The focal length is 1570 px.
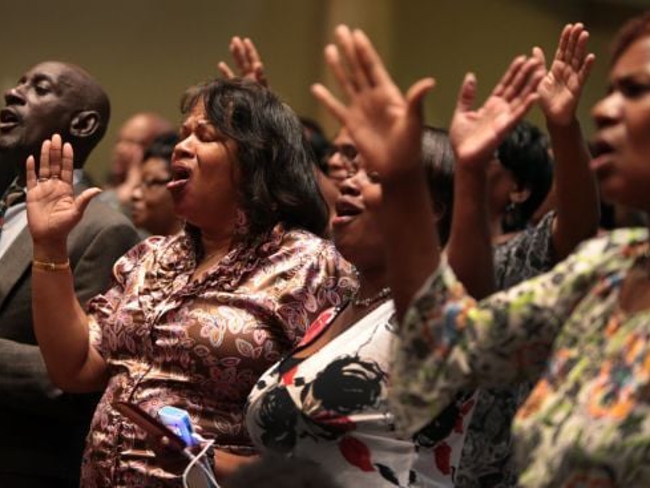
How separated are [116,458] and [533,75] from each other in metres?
1.27

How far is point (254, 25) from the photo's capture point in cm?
757

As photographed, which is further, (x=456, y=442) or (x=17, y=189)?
(x=17, y=189)

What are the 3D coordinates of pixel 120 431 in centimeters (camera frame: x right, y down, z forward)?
(-41, 38, 316)

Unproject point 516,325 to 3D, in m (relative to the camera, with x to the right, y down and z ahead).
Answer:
(0.25, 0.11, 2.06)

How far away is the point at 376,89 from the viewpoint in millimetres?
2070

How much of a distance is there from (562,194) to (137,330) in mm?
963

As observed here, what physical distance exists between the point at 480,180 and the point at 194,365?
39.7 inches

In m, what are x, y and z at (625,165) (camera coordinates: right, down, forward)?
(0.38, -0.10, 1.98)

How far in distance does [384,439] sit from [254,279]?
0.63m

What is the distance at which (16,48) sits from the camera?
23.3ft

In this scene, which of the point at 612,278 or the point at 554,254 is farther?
the point at 554,254

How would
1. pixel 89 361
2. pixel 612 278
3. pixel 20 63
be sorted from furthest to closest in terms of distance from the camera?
pixel 20 63
pixel 89 361
pixel 612 278

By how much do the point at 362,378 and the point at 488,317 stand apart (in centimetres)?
60

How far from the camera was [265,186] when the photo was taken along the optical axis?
330 centimetres

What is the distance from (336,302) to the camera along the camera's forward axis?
10.5ft

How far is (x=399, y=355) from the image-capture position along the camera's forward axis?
208 cm

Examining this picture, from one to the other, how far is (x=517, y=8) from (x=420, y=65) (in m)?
0.54

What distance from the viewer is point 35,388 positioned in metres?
3.57

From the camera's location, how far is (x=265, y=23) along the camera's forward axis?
7.60 meters

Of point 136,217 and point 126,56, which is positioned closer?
point 136,217

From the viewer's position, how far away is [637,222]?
5988 mm

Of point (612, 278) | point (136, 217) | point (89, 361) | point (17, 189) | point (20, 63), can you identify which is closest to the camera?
point (612, 278)
